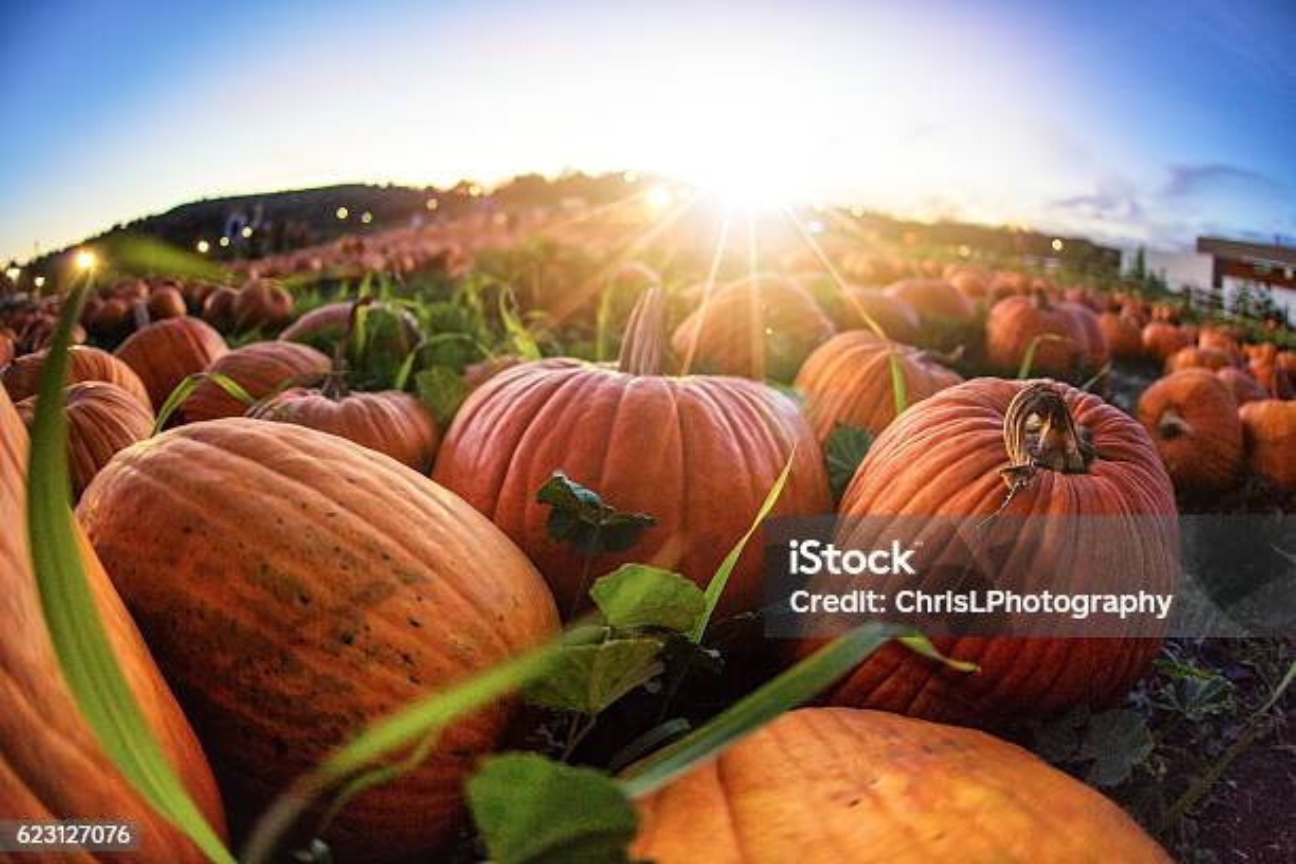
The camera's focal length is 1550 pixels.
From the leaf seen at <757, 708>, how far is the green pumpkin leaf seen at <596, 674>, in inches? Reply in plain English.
The leaf seen at <757, 708> and the green pumpkin leaf seen at <596, 674> sit about 9.9 inches from each other.
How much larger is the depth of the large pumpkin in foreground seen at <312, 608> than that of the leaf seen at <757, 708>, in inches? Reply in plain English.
The depth gap between the leaf seen at <757, 708> and the farther large pumpkin in foreground seen at <312, 608> is 10.3 inches.
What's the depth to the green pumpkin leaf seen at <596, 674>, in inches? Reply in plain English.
Measured from the camera, the green pumpkin leaf seen at <596, 674> is 41.8 inches away.
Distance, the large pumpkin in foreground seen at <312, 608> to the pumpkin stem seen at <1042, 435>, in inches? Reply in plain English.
The distance separating the large pumpkin in foreground seen at <312, 608> and the pumpkin stem seen at <1042, 435> is roughly 24.6 inches.
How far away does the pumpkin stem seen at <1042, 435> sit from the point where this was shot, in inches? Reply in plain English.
From the lens, the pumpkin stem seen at <1042, 435> is about 51.7 inches away.
